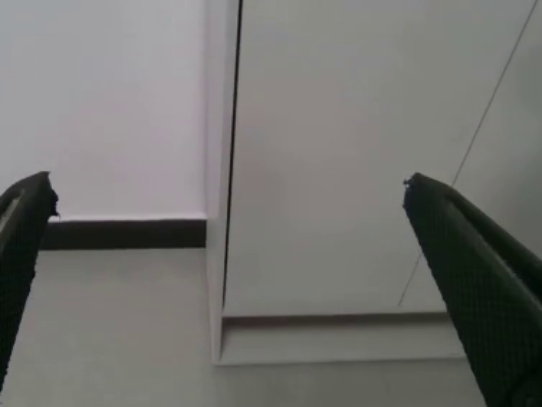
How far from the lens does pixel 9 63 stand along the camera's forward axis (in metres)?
0.593

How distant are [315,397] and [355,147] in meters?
0.388

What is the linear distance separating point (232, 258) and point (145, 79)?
0.293 meters

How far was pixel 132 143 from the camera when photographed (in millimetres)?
706

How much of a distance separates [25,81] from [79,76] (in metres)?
0.077

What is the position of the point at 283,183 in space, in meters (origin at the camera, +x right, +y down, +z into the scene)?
(0.010, -0.020, 0.482)

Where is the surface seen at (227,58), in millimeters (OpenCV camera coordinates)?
(-36, -118, 382)

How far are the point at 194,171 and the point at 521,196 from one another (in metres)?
0.447

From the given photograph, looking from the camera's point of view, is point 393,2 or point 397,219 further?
point 397,219

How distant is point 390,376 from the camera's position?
722 mm

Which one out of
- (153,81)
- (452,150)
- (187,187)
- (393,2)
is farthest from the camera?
(187,187)

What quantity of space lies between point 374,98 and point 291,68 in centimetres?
8.5

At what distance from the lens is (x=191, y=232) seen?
2.698 ft

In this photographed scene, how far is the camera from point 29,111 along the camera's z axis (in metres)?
0.639

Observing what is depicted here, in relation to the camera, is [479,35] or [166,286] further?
[166,286]

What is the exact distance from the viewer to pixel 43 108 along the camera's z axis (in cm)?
64.2

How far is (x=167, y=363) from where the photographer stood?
0.678 metres

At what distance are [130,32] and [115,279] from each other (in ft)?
1.316

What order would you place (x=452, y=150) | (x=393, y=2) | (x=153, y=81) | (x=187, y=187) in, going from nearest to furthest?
(x=393, y=2) < (x=452, y=150) < (x=153, y=81) < (x=187, y=187)

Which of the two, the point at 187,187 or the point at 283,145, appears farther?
the point at 187,187

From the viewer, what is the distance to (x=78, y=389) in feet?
2.057

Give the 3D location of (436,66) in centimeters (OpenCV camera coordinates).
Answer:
(14.0, -11.8, 43.3)

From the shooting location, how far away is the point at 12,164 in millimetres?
686
